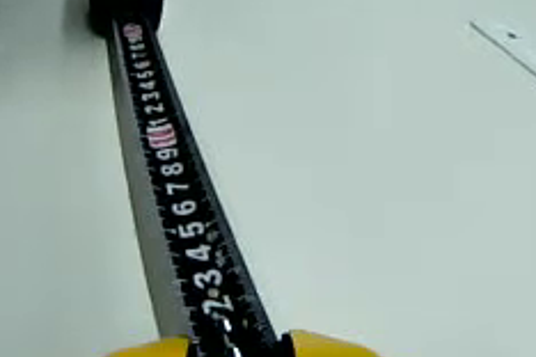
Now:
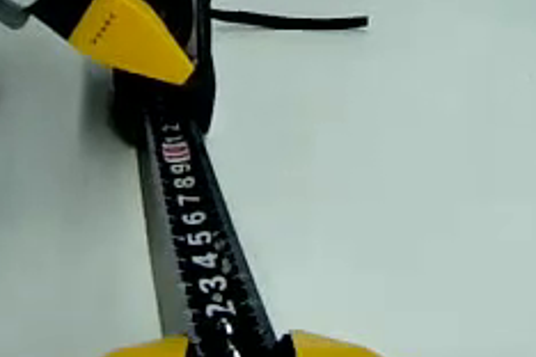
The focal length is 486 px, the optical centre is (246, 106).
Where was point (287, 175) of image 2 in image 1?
[219, 53]
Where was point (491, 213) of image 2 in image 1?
[379, 84]
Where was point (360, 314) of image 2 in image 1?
[264, 134]
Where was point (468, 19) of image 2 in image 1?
out of view
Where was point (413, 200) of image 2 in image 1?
[315, 71]
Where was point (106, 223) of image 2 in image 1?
[84, 81]
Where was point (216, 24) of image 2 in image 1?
out of view
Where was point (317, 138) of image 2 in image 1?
[245, 32]
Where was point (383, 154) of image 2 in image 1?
[296, 44]
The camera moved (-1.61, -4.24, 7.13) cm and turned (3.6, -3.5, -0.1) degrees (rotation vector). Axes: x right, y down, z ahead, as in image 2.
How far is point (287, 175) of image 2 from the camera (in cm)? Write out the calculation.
Same point in image 1: (219, 53)
Lens distortion: small
Corrected for the turn = (219, 53) rotated by (-3.6, 3.5, 0.1) degrees = (249, 84)
Shift in y = 84 - 175 = -91 px
Pixels from centre = 84 - 106 = -22 px
Depth = (focal length * move down - pixels from centre * move ahead) / shift = (486 * (-4.24) - (-22) * 7.13) / (-91) = (-2060.64 - (-156.86)) / (-91) = -1903.78 / (-91) = 20.9 cm
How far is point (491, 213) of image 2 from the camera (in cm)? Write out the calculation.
Same point in image 1: (379, 84)
Lens distortion: too large to triangulate
Depth ≈ 18.8 cm
